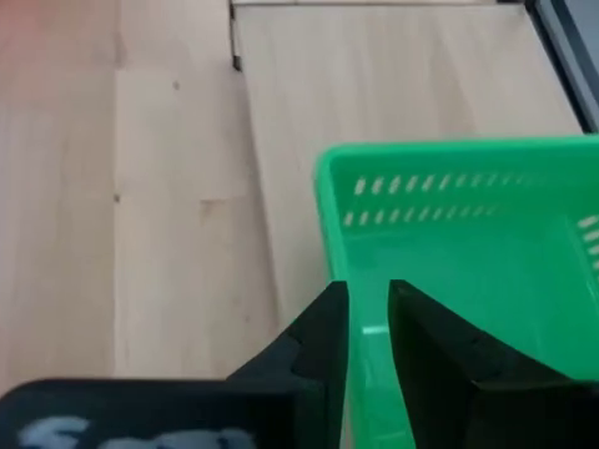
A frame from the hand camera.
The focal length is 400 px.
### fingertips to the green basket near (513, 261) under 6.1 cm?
No

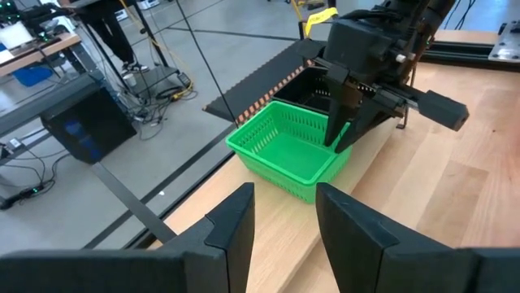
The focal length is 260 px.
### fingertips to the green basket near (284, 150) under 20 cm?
No

